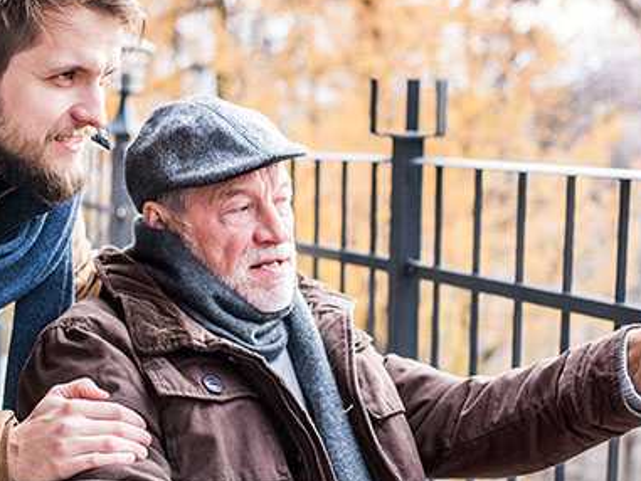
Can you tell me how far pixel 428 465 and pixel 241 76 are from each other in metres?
8.87

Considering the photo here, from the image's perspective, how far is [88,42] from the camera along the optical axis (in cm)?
141

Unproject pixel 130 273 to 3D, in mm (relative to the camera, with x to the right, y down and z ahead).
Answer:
(-219, 38, 1619)

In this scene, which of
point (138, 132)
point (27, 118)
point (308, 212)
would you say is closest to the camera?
point (27, 118)

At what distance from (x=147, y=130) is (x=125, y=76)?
7.16 feet

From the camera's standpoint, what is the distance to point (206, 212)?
1.61 meters

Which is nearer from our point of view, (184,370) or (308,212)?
(184,370)

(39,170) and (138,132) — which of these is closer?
(39,170)

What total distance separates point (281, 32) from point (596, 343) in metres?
8.96

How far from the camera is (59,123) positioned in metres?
1.40

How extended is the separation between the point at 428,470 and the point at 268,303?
1.14 feet

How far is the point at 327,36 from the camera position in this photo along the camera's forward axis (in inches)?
411

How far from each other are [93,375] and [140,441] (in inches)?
5.7

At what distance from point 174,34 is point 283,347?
9.18 meters

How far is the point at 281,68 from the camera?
409 inches

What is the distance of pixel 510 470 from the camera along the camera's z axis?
177 cm

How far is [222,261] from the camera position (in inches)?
63.3

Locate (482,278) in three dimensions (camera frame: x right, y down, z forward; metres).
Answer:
(0.28, 0.07, 2.45)

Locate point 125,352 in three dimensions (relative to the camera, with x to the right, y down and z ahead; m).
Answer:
(-0.21, 0.12, 1.51)

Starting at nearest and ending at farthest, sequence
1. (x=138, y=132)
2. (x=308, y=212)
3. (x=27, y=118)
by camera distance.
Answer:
1. (x=27, y=118)
2. (x=138, y=132)
3. (x=308, y=212)

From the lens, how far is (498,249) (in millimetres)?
9770

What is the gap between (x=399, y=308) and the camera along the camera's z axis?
2760mm

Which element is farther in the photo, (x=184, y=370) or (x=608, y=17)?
(x=608, y=17)
